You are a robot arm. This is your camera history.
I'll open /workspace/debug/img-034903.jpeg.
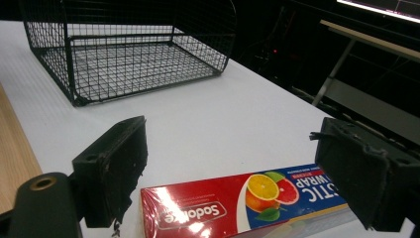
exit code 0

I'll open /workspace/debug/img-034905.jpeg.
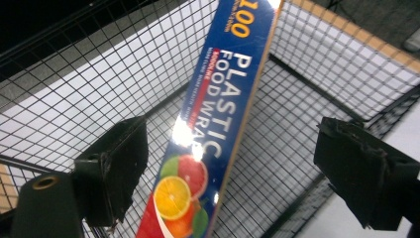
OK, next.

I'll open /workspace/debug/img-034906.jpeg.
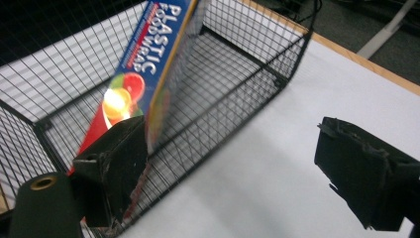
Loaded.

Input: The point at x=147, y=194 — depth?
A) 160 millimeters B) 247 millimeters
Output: B
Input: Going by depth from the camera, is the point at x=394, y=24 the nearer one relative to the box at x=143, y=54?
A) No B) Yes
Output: A
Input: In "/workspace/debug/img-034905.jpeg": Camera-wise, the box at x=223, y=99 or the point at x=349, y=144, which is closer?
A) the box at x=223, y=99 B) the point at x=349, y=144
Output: B
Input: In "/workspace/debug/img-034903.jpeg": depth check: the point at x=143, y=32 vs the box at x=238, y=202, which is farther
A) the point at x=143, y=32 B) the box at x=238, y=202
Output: A
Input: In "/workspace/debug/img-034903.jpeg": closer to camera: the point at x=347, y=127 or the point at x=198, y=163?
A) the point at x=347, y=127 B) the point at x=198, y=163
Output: A
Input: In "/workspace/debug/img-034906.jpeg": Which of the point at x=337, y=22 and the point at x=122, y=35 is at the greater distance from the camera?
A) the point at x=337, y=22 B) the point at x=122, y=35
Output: A
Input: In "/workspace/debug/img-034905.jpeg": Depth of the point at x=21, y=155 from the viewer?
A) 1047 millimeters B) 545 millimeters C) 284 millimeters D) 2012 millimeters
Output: C
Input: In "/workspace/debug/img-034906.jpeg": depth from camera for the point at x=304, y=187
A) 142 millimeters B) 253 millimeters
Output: B
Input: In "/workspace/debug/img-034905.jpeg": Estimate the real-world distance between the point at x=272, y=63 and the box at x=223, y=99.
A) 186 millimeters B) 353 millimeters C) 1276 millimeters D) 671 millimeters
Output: A
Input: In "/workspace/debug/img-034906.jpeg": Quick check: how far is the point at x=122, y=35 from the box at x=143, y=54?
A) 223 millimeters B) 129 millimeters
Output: A
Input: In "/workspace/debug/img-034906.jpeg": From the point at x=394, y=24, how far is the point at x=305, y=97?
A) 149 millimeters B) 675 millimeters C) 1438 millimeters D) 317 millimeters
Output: C
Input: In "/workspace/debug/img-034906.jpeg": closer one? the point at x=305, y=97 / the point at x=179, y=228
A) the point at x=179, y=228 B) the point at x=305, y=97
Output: A
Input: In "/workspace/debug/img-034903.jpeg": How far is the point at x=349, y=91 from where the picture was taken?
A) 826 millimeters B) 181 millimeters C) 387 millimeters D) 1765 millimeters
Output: D
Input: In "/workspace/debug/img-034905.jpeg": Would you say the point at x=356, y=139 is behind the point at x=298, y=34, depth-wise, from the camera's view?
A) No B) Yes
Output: A
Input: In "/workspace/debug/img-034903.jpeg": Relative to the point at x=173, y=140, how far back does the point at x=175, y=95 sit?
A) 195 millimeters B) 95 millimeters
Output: B
